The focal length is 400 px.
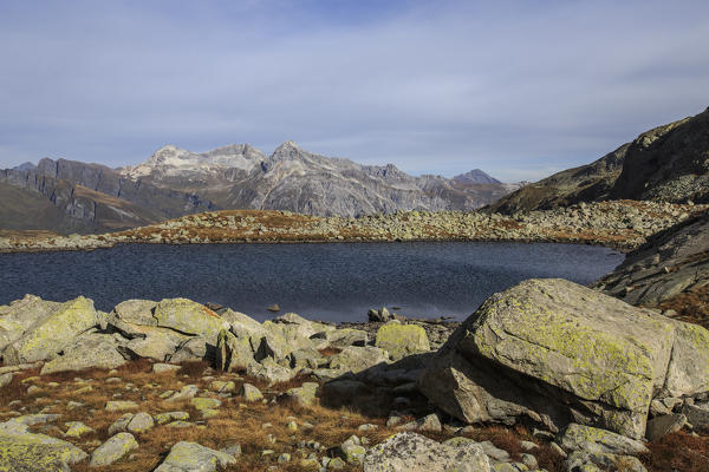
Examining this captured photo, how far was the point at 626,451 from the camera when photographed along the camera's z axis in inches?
449

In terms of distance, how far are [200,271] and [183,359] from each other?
5545 centimetres

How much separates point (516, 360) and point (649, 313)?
6158 millimetres

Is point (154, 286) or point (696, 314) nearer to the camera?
point (696, 314)

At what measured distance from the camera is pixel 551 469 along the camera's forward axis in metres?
11.1

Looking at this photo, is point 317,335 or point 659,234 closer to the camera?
point 317,335

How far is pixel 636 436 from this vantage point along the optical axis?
12.2 meters

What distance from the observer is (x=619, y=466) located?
10625 mm

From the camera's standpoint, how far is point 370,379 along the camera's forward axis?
20594 millimetres

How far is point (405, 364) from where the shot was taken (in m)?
21.8

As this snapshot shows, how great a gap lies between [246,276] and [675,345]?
64269 mm

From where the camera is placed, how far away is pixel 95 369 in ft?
72.4

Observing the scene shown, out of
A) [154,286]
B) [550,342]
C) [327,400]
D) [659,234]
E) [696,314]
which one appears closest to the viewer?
[550,342]

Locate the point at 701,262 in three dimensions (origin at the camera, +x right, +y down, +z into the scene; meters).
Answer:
(27.83, 2.13, 31.97)

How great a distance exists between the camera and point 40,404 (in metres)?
16.9

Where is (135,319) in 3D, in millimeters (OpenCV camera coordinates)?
(-14510, 5515, 26375)

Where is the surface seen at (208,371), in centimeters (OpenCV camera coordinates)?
(-819, 759, 2236)

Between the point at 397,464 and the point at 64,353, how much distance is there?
24041 millimetres

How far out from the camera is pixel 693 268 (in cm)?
3139

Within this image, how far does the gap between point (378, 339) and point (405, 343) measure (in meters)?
1.77

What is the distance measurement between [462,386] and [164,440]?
405 inches

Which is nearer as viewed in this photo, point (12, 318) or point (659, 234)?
point (12, 318)

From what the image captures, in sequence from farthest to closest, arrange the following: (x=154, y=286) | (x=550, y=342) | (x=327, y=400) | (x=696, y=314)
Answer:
1. (x=154, y=286)
2. (x=696, y=314)
3. (x=327, y=400)
4. (x=550, y=342)
